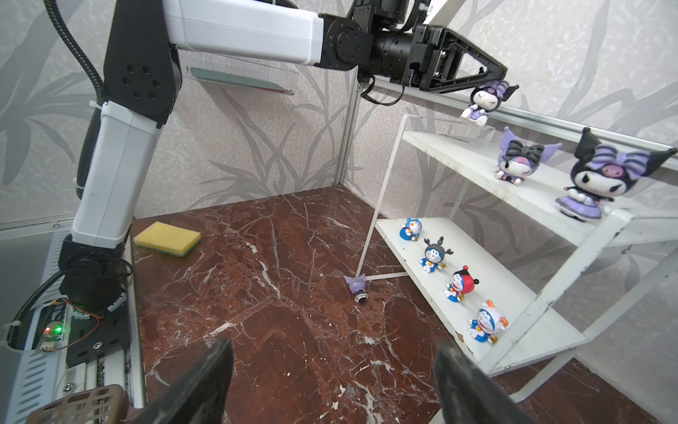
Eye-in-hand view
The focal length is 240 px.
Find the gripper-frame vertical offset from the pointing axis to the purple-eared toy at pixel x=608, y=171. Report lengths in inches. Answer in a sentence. Relative to where the jaws point in the wrist view, the purple-eared toy at pixel x=608, y=171 is 1.3 inches up.
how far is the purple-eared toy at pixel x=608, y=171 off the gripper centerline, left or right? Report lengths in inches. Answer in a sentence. In the left-right direction, the purple-eared toy at pixel x=608, y=171 is displaced from the claw by 8.5 inches right.
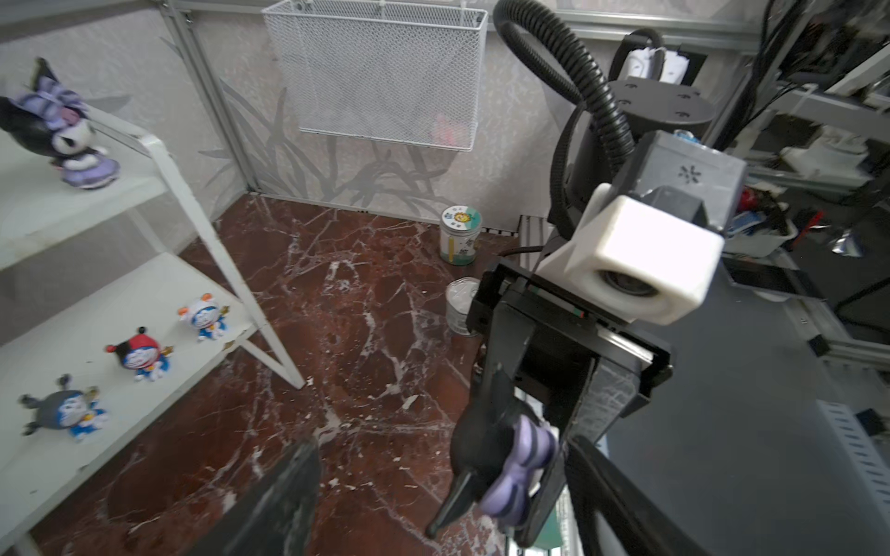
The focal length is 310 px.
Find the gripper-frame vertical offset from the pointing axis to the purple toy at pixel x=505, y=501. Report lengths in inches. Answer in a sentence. Relative to where the jaws point in the wrist view, the purple toy at pixel x=505, y=501 is 0.5 inches down.
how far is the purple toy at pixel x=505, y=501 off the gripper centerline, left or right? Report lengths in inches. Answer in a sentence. In the left-right direction, the purple toy at pixel x=505, y=501 is displaced from the claw by 0.8 inches right.
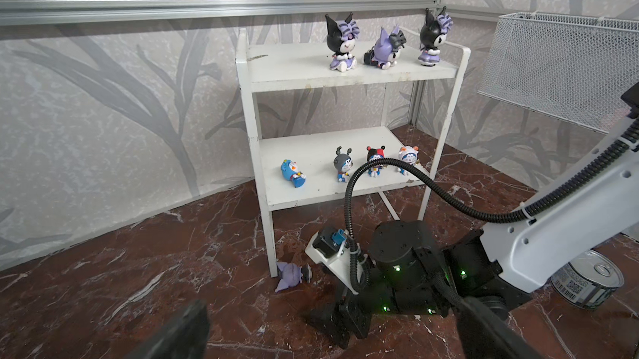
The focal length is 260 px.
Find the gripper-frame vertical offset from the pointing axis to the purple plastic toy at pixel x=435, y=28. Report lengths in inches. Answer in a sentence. Relative to where the jaws point in the wrist view, the purple plastic toy at pixel x=435, y=28 is 3.5 inches up.
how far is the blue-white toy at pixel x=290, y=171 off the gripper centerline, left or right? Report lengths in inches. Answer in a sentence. In the left-right direction, the blue-white toy at pixel x=290, y=171 is displaced from the claw by 2.6 inches left.
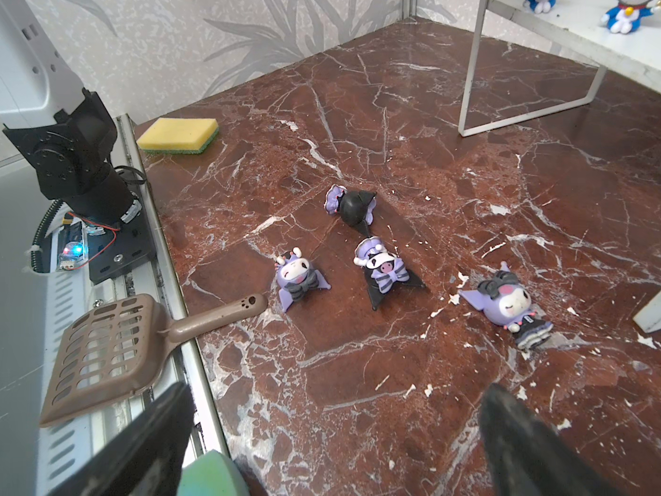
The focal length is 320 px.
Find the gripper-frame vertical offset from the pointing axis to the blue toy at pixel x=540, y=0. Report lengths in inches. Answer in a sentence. Relative to where the jaws point in the wrist view, the blue toy at pixel x=540, y=0 is 4.7 inches up.
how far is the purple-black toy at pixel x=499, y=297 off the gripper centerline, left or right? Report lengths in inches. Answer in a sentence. In the left-right direction, the purple-black toy at pixel x=499, y=297 is displaced from the claw by 5.5 inches right.
